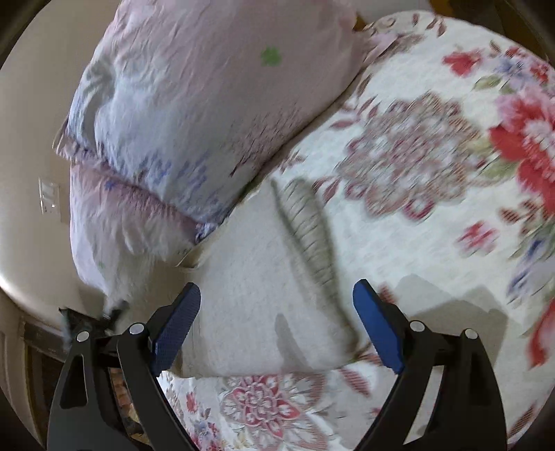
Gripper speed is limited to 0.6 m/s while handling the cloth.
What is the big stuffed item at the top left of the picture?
It looks like a pillow in a pale cover with small flowers.
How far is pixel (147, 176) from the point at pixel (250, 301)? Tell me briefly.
Somewhere around 267 millimeters.
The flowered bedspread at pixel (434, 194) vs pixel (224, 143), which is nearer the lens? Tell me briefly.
Should be the flowered bedspread at pixel (434, 194).
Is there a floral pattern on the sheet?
Yes, the sheet has a floral pattern.
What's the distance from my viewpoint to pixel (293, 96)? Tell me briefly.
It's about 313 millimeters away.
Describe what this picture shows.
A folded beige cloth lies on a white sheet with pink and red flowers, next to a flowered pillow, with dark gripper fingers with blue-grey tips at the bottom.
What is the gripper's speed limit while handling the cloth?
The gripper's speed limit is 0.6 m/s.
